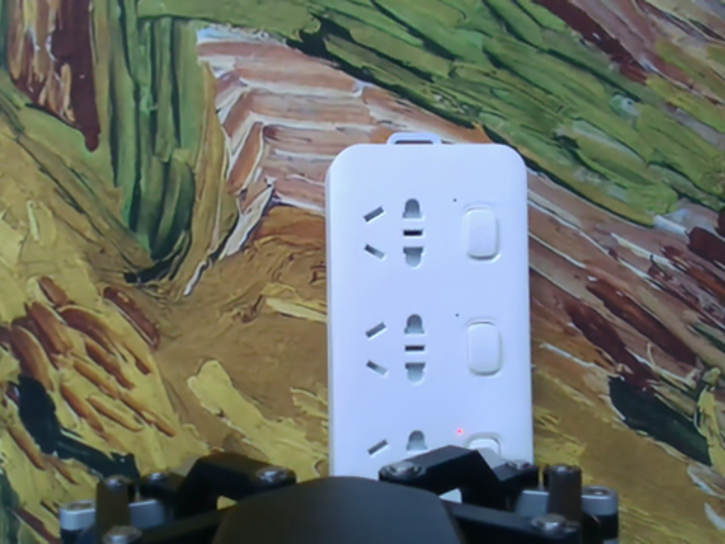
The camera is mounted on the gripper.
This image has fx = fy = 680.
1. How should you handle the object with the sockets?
Grip it gently by its long sides, keeping metal parts out of the socket holes and off the switches.
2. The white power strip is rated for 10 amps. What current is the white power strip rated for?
It is rated for 10 amps.
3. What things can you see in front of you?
A white power strip, a painted-patterned surface, black gripper parts
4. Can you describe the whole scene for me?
A white power strip with sockets and switches lies on a surface patterned with thick green, brown and yellow brushstrokes. A small red light glows beside the lowest visible switch. Black gripper parts cover the bottom of the view and hide the strip's lower end.
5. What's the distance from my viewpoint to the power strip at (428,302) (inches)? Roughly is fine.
10
